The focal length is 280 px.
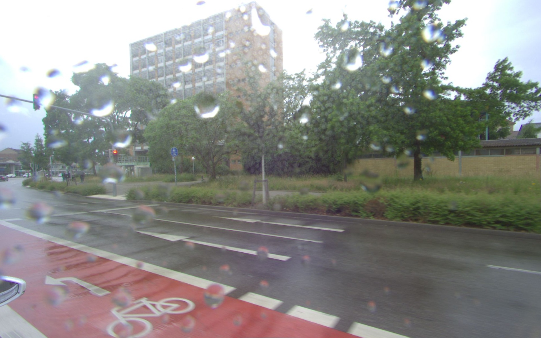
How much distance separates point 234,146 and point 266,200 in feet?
43.0

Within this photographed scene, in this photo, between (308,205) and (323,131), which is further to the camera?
(323,131)

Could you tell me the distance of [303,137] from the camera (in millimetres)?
26652

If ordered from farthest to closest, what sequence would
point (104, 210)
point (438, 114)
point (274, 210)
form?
point (438, 114), point (104, 210), point (274, 210)

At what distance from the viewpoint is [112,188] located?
2688 cm

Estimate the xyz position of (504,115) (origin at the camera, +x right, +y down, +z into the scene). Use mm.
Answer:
(12573, -3060, 14901)

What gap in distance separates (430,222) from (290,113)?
626cm

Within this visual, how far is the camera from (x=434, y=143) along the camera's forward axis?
1634 centimetres

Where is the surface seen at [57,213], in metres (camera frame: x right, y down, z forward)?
(-8.36, 1.47, 10.86)

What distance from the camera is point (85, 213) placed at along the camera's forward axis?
1100 centimetres

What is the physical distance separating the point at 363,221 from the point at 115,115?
179 ft

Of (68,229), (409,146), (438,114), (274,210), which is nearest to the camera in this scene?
(68,229)

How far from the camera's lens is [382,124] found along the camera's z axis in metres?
16.3

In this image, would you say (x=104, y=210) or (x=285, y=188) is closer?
(x=104, y=210)

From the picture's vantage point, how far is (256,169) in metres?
33.3

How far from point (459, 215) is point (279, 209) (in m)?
5.83

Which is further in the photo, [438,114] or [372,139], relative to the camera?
[438,114]

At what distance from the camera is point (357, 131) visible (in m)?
14.6

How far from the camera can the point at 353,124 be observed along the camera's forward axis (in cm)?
1375

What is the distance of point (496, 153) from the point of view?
76.9 feet

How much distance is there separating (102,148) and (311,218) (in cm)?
4686

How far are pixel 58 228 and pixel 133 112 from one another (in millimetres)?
58261

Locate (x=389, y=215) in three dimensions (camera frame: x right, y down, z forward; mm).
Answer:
(3739, 1257, 8695)
